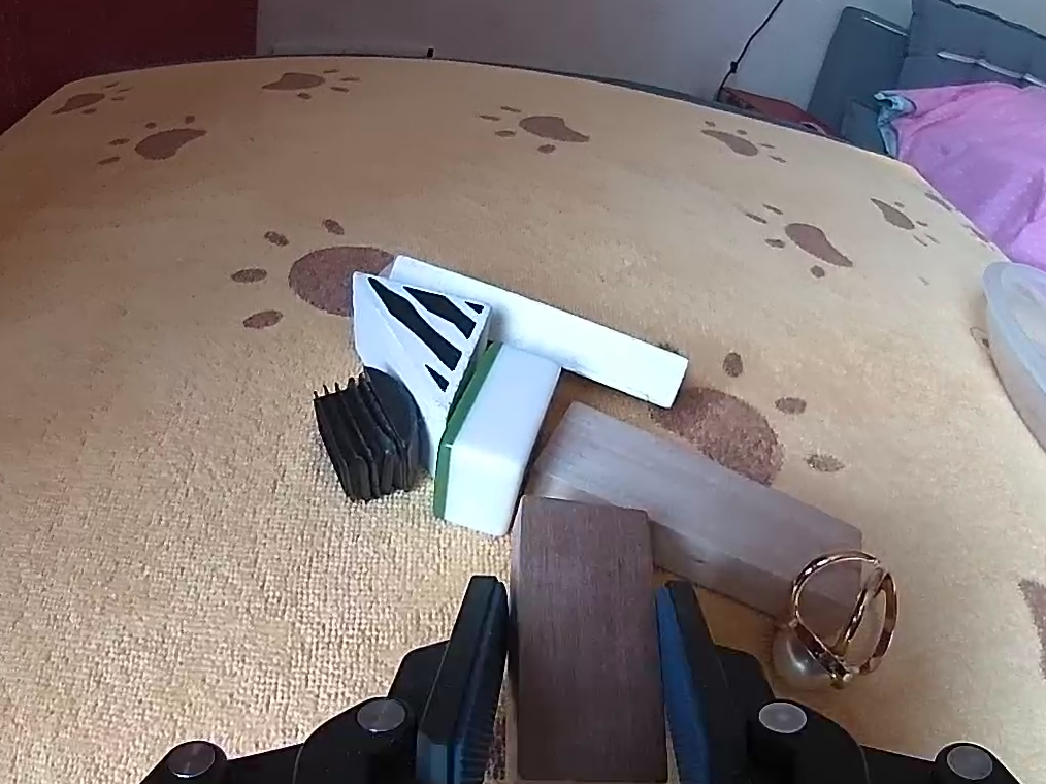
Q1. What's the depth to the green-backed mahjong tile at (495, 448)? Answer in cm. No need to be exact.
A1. ~13 cm

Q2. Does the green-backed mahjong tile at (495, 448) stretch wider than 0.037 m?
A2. nope

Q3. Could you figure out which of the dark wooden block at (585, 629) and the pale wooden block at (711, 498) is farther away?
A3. the pale wooden block

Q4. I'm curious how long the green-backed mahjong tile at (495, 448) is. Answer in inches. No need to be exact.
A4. ~2 in

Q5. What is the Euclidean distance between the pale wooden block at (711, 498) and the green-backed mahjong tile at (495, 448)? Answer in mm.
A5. ~56 mm

